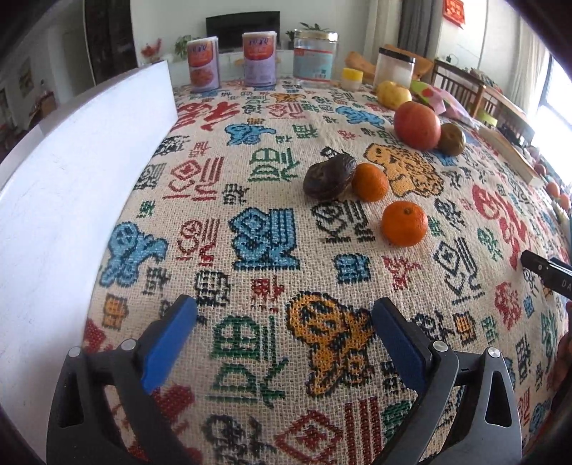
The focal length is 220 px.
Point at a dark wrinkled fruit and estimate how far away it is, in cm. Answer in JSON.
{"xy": [328, 178], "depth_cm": 14.2}
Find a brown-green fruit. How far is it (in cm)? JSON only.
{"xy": [451, 141], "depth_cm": 21.0}
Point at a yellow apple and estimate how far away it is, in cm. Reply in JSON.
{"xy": [392, 96], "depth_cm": 29.7}
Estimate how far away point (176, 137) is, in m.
0.231
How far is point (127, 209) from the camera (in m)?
0.157
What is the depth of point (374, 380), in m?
0.089
